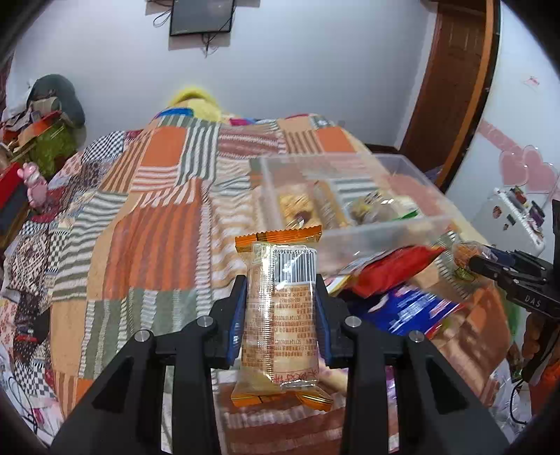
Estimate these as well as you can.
Operator: between the spot at (122, 109) and the spot at (163, 317) which is further from camera
Robot: The spot at (122, 109).
Operator: Tell me how far it is between the spot at (298, 205) and the spot at (239, 157).
Robot: About 326 mm, straight-line.
Operator: Estimate depth: the spot at (298, 205).
Robot: Approximately 277 mm.
Operator: Could you estimate how far the spot at (205, 70) is from the camera?
Robot: Maybe 1086 mm.
Operator: Report the depth value at the spot at (239, 157).
Robot: 534 mm or so.
Operator: Estimate how far from the lens the spot at (424, 330) is.
Robot: 124 mm or so.
